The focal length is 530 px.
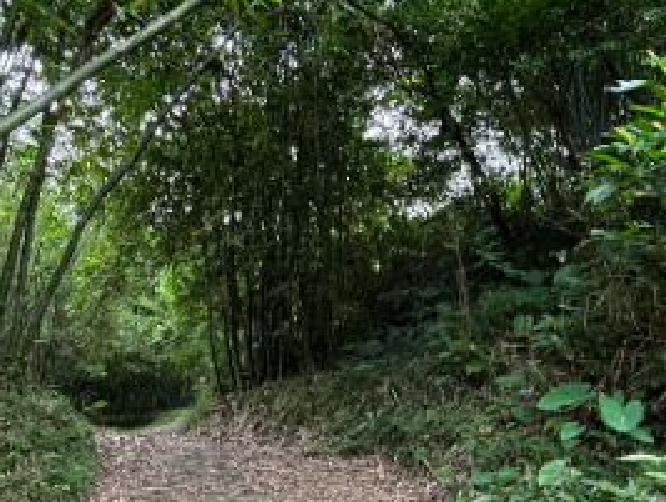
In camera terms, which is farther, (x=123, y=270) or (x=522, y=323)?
(x=123, y=270)

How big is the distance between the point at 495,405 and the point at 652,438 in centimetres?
90

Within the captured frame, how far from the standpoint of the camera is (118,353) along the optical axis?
24.0ft

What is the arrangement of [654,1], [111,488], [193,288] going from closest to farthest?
[111,488] < [654,1] < [193,288]

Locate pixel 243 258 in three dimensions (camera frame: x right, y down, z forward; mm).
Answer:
(-800, 193, 5290)

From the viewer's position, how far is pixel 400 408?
11.3 feet

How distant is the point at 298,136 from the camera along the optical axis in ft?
15.8

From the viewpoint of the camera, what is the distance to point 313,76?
4.70 m

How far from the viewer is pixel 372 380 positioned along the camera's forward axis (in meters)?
3.93

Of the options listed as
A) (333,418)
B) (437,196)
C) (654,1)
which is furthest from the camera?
(437,196)

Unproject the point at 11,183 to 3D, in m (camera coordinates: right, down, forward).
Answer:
(-2.60, -0.40, 5.00)

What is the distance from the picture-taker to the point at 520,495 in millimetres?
2054

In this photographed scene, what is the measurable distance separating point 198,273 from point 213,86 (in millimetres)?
1908

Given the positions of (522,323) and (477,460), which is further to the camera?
(522,323)

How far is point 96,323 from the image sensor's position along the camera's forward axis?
267 inches

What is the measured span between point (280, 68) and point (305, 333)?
212 centimetres

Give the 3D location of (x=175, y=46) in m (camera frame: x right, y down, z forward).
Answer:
(-0.95, -1.17, 3.99)

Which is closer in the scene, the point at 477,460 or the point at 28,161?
the point at 477,460

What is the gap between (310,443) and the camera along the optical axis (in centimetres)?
382

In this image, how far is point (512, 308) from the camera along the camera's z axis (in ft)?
11.3

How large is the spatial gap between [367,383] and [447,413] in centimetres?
99

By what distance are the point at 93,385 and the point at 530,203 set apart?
20.1ft

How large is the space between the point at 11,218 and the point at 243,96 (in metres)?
2.29
